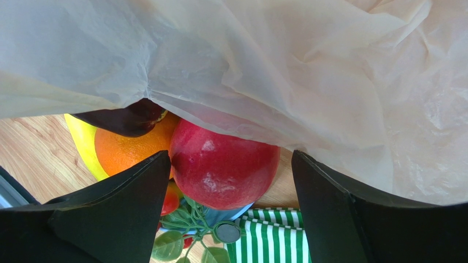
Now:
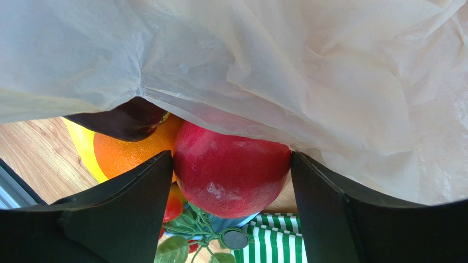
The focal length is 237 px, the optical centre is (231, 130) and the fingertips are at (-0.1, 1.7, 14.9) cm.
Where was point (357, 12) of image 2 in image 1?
[333, 25]
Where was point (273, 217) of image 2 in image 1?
[264, 211]
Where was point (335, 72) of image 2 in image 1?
[318, 75]
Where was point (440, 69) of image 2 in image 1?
[410, 73]
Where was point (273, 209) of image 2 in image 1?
[263, 204]
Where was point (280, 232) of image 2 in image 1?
[270, 225]
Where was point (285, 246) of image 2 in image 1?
[275, 238]
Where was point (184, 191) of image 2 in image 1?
[181, 183]
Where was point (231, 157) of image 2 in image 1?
[224, 150]
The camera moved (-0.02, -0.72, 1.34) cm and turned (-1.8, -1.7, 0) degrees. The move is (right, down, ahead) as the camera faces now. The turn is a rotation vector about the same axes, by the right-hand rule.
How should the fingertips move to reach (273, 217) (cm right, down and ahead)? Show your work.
In image 1: (264, 211)
Lens distortion: small
Without the rotation = (264, 211) rotated by (1.8, 1.7, 0) degrees = (271, 203)
Shift in y = 203 - 217 = -14 px
Pixels from centre = 203 - 130 = 73 px
Depth = (focal length × move down - pixels from centre × move ahead) / shift = (237 × (-0.72) - 73 × 1.34) / (-14) = (-170.64 - 97.82) / (-14) = -268.46 / (-14) = 19.2 cm
Right of the camera = (x - centre x) × depth / focal length = (273 - 231) × 19.2 / 237 = 3.4 cm
Down from the camera = (y - centre y) × depth / focal length = (217 - 130) × 19.2 / 237 = 7.0 cm
Offset = (right, down, depth) - fingertips = (3.4, 7.0, 19.2) - (-0.1, 1.7, 14.9) = (3.5, 5.3, 4.3) cm
Between the fingers? no
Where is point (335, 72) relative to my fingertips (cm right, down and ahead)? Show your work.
In image 1: (318, 75)
Lens distortion: small
Without the rotation = (318, 75) rotated by (1.8, 1.7, 0) degrees = (327, 66)
Shift in x = 327 - 335 = -8 px, too small to triangulate
Depth by eye ≈ 16.3 cm
Right of the camera = (x - centre x) × depth / focal length = (335 - 231) × 16.3 / 237 = 7.2 cm
Down from the camera = (y - centre y) × depth / focal length = (72 - 130) × 16.3 / 237 = -4.0 cm
Offset = (right, down, depth) - fingertips = (7.2, -4.0, 16.3) - (-0.1, 1.7, 14.9) = (7.3, -5.7, 1.4) cm
Between the fingers? no
